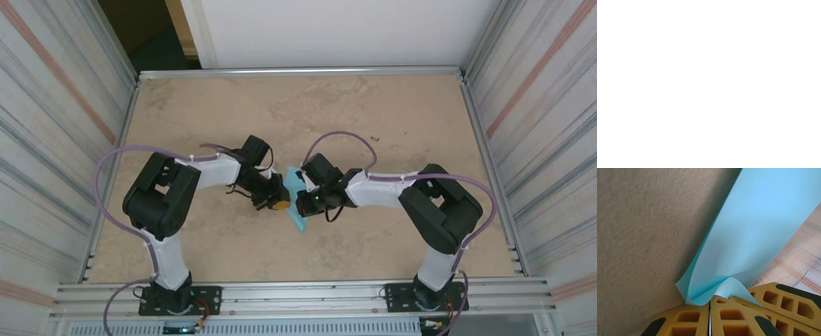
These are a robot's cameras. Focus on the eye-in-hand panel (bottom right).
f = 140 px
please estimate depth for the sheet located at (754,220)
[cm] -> 7.5 cm
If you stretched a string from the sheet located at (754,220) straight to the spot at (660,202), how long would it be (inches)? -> 2.2 in
